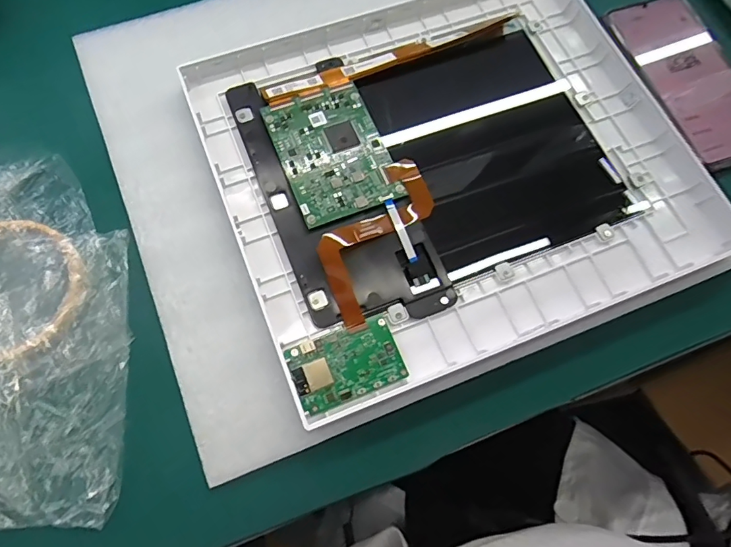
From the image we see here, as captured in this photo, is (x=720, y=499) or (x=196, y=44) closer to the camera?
(x=196, y=44)

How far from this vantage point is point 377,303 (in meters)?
0.29

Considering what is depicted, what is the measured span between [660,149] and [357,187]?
8.47 inches

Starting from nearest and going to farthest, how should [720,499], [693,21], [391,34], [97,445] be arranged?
[97,445] < [391,34] < [693,21] < [720,499]

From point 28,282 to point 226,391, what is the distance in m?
0.14

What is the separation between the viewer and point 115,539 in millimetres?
253

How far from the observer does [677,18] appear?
15.47 inches

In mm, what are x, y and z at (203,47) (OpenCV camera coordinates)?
(-121, -168, 328)

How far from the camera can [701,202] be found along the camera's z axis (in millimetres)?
343

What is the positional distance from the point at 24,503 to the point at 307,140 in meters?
0.27

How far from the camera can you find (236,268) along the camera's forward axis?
293 mm

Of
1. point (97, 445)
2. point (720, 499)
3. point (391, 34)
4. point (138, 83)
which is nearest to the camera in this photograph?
point (97, 445)

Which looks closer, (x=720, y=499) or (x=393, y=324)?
(x=393, y=324)

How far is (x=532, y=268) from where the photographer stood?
0.32 m

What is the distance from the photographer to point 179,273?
0.29 metres

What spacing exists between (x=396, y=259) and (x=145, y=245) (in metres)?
0.16

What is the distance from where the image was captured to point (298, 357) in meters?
0.28

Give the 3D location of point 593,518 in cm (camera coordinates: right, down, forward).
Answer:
(19.3, 21.1, 45.6)

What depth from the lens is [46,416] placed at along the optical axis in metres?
0.25

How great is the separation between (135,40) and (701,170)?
0.40m

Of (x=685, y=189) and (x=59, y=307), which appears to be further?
(x=685, y=189)

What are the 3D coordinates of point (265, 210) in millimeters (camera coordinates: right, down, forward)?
(-67, -42, 302)

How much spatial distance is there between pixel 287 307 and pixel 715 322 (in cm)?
28.6
